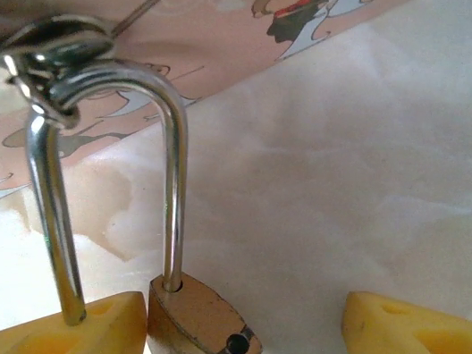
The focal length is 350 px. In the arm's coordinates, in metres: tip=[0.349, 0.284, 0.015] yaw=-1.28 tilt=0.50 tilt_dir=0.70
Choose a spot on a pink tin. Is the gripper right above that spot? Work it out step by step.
Pink tin: at (230, 21)
Going straight down, the gripper lands at: (249, 310)
Gap right in the picture ≈ 0.003 m
Gap up in the picture ≈ 0.063 m
Picture right, in the arm's axes = (cos(yaw), sin(yaw)) = (cos(-1.28), sin(-1.28)) = (0.287, -0.958)
Picture up, in the arm's axes = (-sin(yaw), cos(yaw)) = (0.958, 0.287)
Move = gap right × picture right + gap up × picture up = 0.003 × (0.287, -0.958) + 0.063 × (0.958, 0.287) = (0.061, 0.015) m
Target = tip + move = (0.349, 0.284) + (0.061, 0.015) = (0.410, 0.299) m
Length of the move = √(0.061² + 0.015²) = 0.063 m
Lined up (within 0.02 m)? 0.063 ≥ 0.02, so no
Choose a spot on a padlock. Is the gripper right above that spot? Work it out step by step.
Padlock: at (203, 335)
Going straight down, the gripper lands at: (249, 310)
Gap right in the picture ≈ -0.006 m
Gap up in the picture ≈ 0.000 m
Picture right, in the arm's axes = (cos(yaw), sin(yaw)) = (cos(-1.28), sin(-1.28)) = (0.287, -0.958)
Picture up, in the arm's axes = (-sin(yaw), cos(yaw)) = (0.958, 0.287)
Move = gap right × picture right + gap up × picture up = -0.006 × (0.287, -0.958) + 0.000 × (0.958, 0.287) = (-0.002, 0.006) m
Target = tip + move = (0.349, 0.284) + (-0.002, 0.006) = (0.347, 0.290) m
Length of the move = √((-0.002)² + 0.006²) = 0.006 m
Lined up (within 0.02 m)? 0.006 < 0.02, so yes
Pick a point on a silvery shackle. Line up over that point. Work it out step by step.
Silvery shackle: at (176, 183)
Going straight down, the gripper lands at: (249, 310)
Gap right in the picture ≈ -0.010 m
Gap up in the picture ≈ 0.033 m
Picture right, in the arm's axes = (cos(yaw), sin(yaw)) = (cos(-1.28), sin(-1.28)) = (0.287, -0.958)
Picture up, in the arm's axes = (-sin(yaw), cos(yaw)) = (0.958, 0.287)
Move = gap right × picture right + gap up × picture up = -0.010 × (0.287, -0.958) + 0.033 × (0.958, 0.287) = (0.029, 0.019) m
Target = tip + move = (0.349, 0.284) + (0.029, 0.019) = (0.378, 0.303) m
Length of the move = √(0.029² + 0.019²) = 0.035 m
Lined up before moving (within 0.02 m)? 0.035 ≥ 0.02, so no
